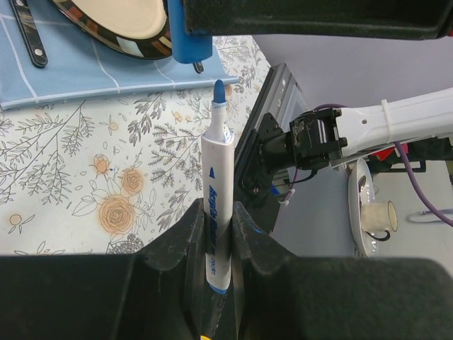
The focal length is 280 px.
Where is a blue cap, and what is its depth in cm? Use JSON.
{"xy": [219, 88], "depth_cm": 9.1}
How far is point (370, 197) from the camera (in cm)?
91.2
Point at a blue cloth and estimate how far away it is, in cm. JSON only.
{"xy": [83, 69], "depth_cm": 29.0}
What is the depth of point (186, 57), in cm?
7.8
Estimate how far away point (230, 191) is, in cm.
11.2
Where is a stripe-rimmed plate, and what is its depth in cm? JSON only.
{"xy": [132, 26], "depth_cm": 34.2}
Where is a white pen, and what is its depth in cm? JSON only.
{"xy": [217, 139], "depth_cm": 9.9}
